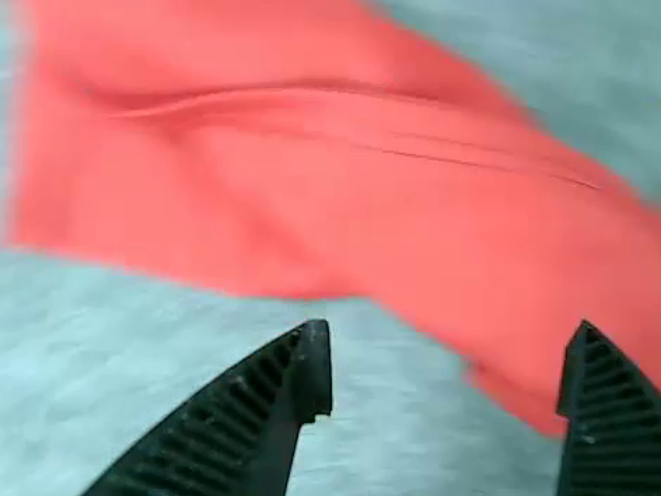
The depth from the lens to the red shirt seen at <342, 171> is 25 centimetres.
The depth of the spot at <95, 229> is 26 centimetres.
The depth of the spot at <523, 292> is 26 centimetres.
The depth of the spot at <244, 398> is 11 centimetres.
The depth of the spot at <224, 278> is 26 centimetres.
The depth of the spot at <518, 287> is 26 centimetres.
